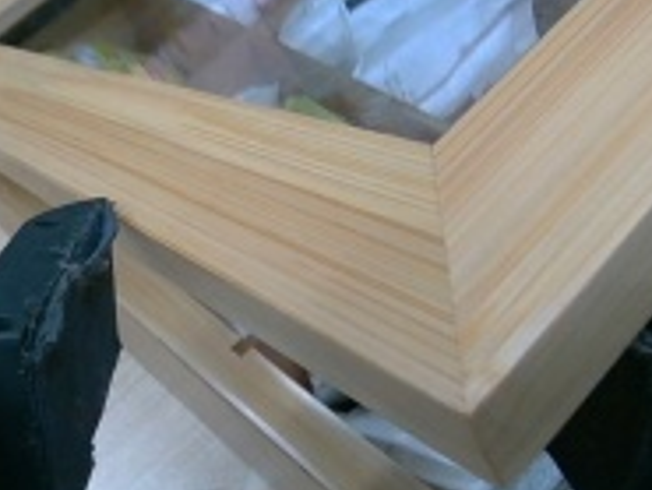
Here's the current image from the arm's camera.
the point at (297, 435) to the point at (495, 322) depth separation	6.4 centimeters
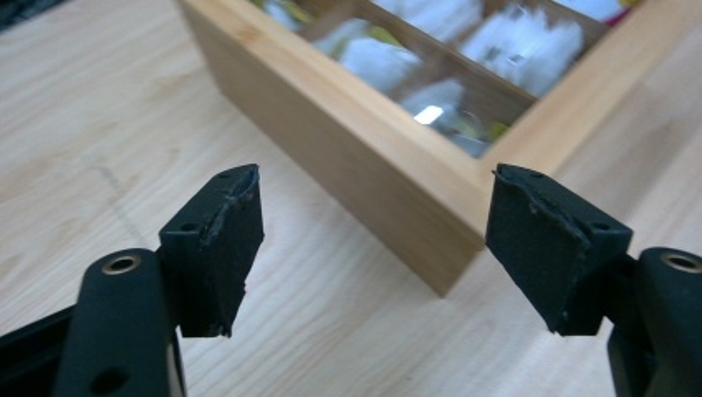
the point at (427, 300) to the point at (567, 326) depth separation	12.2 centimeters
